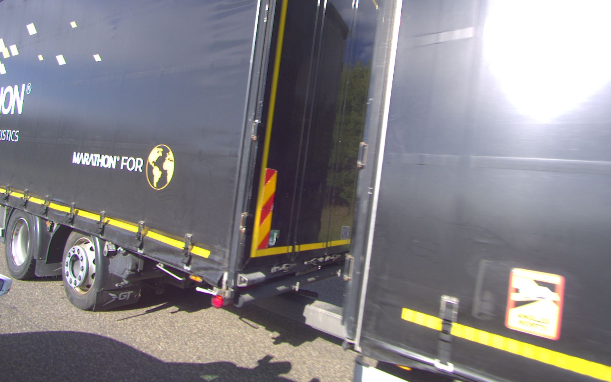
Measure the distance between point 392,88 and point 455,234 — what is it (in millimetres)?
736

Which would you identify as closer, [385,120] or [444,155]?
[444,155]

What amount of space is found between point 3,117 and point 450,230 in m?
5.85

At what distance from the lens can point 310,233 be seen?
2.60 m

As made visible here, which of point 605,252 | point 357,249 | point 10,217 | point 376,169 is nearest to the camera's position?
point 605,252

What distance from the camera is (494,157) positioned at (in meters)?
1.24

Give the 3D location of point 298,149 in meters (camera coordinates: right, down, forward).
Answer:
(-0.06, -0.36, 2.35)

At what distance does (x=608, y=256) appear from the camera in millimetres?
1153

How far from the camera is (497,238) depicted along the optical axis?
1321 mm

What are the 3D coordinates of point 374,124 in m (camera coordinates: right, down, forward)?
(0.35, -0.37, 1.64)

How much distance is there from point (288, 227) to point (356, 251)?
170cm

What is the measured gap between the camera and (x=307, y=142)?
2497mm

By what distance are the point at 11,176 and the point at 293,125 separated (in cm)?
438

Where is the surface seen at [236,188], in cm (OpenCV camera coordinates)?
(-47, -7, 211)

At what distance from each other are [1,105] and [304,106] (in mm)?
4872

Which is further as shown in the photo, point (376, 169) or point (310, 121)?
point (310, 121)

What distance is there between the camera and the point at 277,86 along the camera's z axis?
80.0 inches

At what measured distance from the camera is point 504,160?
51.0 inches

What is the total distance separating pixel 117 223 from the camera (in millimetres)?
3016

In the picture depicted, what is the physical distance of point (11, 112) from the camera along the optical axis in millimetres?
4329

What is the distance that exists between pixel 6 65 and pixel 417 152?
19.4ft

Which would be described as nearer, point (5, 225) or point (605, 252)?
point (605, 252)

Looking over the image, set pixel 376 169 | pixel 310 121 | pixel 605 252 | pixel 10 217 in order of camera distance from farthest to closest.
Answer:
pixel 10 217 > pixel 310 121 > pixel 376 169 > pixel 605 252
